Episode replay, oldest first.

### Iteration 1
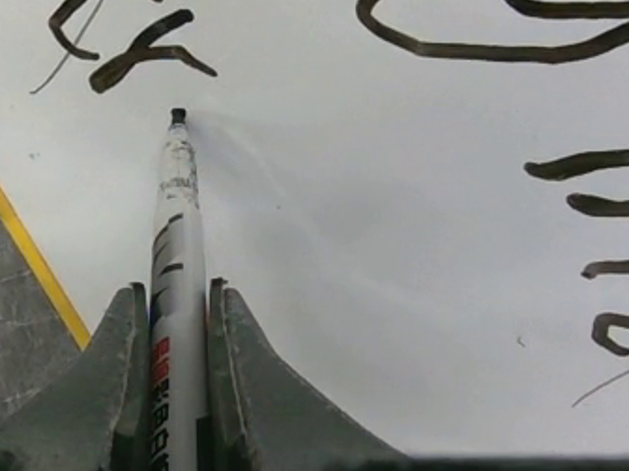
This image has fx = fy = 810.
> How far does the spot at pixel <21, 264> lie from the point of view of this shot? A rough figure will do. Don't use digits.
Ten inches
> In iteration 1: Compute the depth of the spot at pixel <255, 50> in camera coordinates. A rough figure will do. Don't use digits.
Seven inches
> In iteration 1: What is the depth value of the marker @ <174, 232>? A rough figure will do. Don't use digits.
Six inches

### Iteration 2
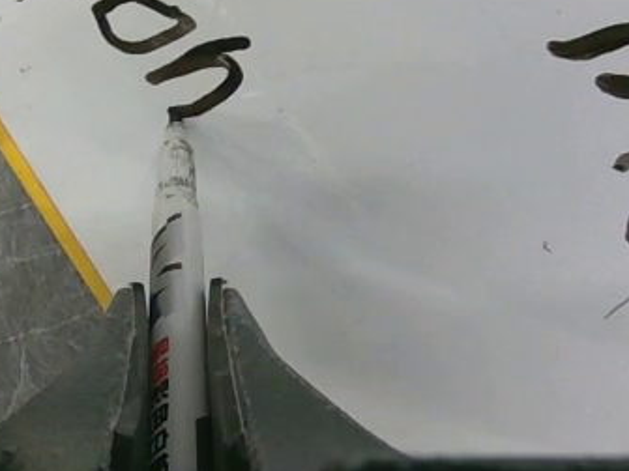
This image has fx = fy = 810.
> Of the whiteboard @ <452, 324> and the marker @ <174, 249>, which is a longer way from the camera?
The whiteboard
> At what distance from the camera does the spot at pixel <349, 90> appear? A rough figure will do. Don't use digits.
Seven inches
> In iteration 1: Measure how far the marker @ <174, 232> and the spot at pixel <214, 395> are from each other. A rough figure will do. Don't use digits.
Two inches
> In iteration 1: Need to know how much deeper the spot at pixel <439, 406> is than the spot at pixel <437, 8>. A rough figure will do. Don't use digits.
Two inches
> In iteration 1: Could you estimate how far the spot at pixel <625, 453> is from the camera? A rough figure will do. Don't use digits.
Eight inches
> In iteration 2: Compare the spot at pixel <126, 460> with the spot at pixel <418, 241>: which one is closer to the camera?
The spot at pixel <126, 460>
